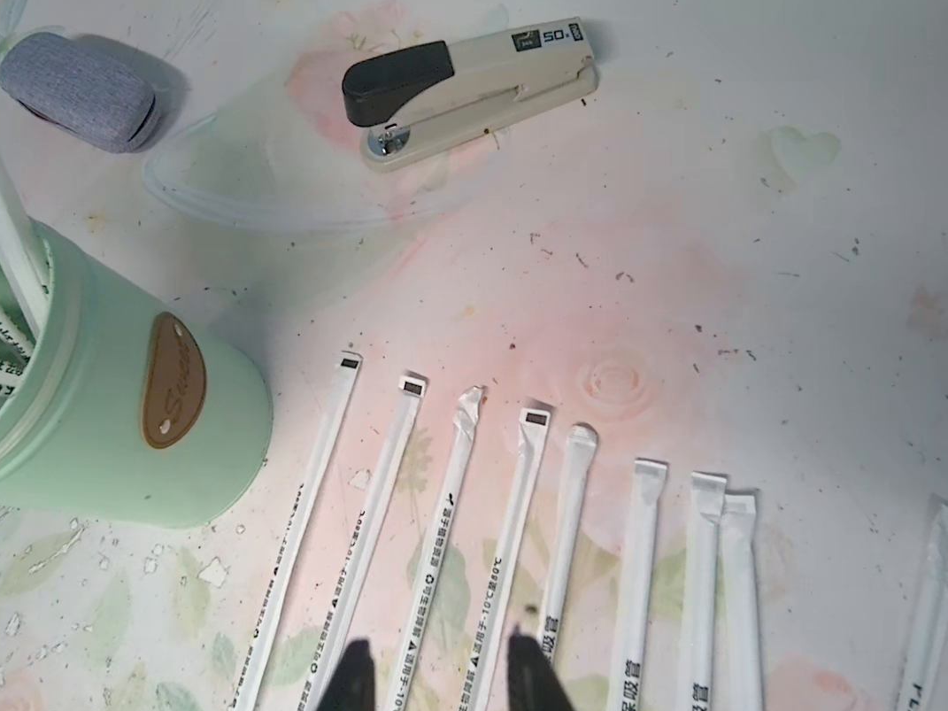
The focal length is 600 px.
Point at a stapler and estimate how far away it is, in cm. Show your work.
Location: (426, 96)
Edge pixels: (353, 123), (587, 39)
Size in the image = √((587 - 353)² + (123 - 39)²) = 249 px
True size ≈ 14.5 cm
Depth = focal length · true size / size in the image = 600 · 14.5 / 249 = 34.9 cm
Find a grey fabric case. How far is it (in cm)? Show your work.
Location: (77, 88)
Edge pixels: (61, 127), (100, 52)
Size in the image = √((100 - 61)² + (127 - 52)²) = 85 px
True size ≈ 6.2 cm
Depth = focal length · true size / size in the image = 600 · 6.2 / 85 = 43.8 cm
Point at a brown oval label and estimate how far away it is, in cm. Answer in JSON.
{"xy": [172, 409], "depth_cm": 26.9}
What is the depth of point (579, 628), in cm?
27.5
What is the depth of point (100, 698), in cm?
32.1
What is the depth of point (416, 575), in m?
0.30
